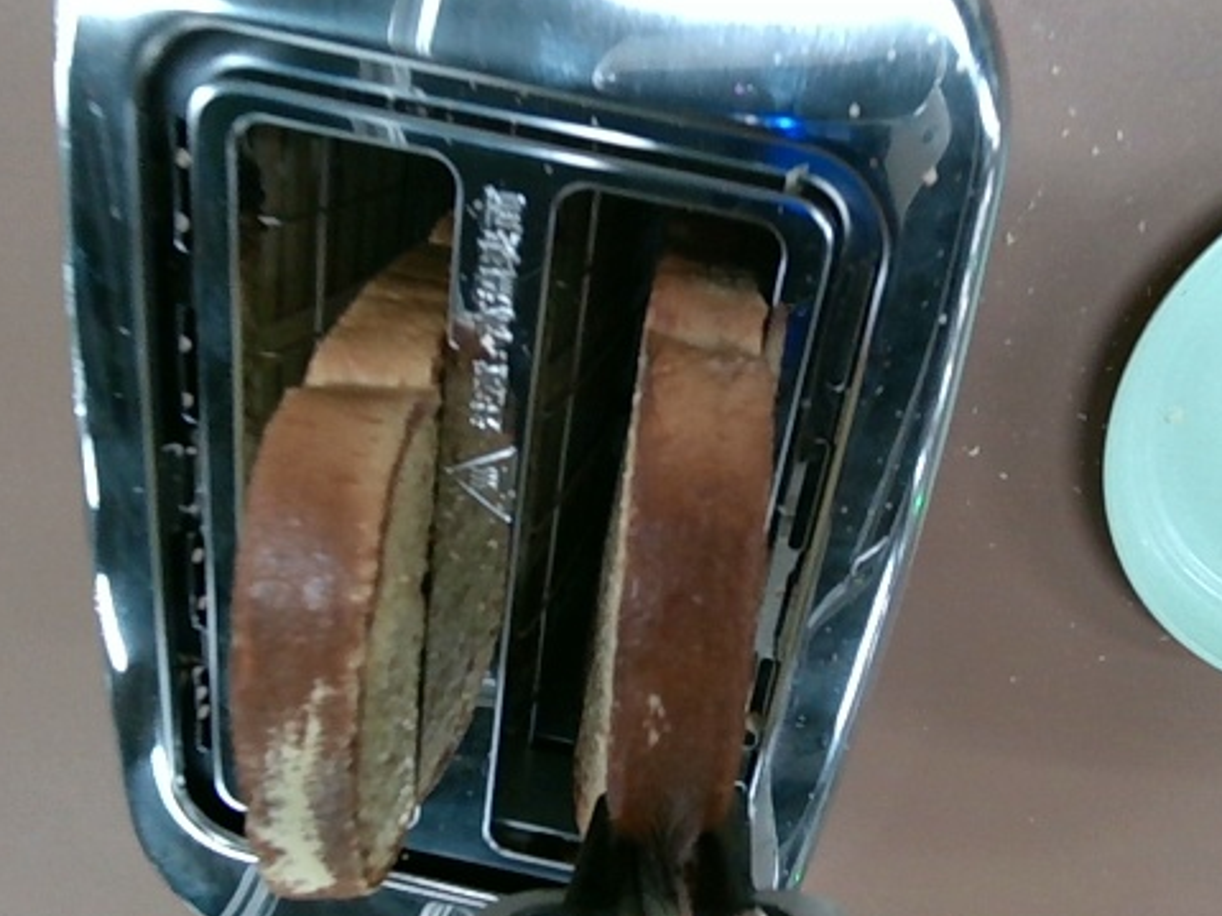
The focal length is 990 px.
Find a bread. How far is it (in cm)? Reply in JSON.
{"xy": [682, 580], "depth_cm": 12.8}
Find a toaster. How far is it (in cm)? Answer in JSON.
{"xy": [330, 57], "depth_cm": 14.6}
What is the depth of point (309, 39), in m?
0.145
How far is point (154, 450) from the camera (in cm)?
17.5
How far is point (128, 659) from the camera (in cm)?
19.5
